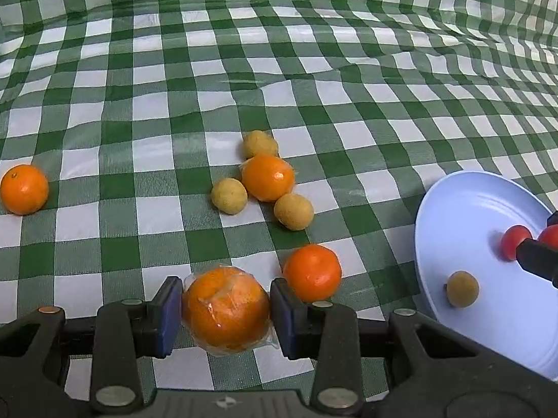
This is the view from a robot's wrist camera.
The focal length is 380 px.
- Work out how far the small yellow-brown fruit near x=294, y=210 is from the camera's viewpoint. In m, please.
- 0.272 metres
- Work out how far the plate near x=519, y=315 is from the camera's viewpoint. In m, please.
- 0.232 metres
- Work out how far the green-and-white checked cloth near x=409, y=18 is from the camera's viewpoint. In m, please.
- 0.504 metres
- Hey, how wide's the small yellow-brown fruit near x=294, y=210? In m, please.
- 0.029 metres
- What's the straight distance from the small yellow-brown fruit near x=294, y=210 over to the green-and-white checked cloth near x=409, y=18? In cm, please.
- 44.4 centimetres
